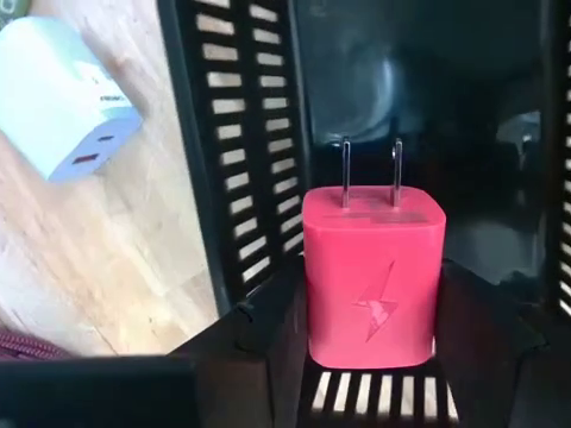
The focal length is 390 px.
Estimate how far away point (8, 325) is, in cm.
20.7
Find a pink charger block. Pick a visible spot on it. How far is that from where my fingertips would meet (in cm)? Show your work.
Where the fingertips would meet: at (376, 276), depth ≈ 10.9 cm
Pink charger block: at (374, 243), depth ≈ 8.6 cm
Forward = object depth - fingertip depth = 8.6 - 10.9 = -2.3 cm
Right of the fingertips ≈ -0.3 cm
Down from the fingertips ≈ -1.1 cm
Straight-line distance = √(forward² + right² + down²) = √((-2.3)² + (-0.3)² + (-1.1)²) = 2.6 cm
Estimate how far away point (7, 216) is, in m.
0.19
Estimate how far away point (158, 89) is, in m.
0.15
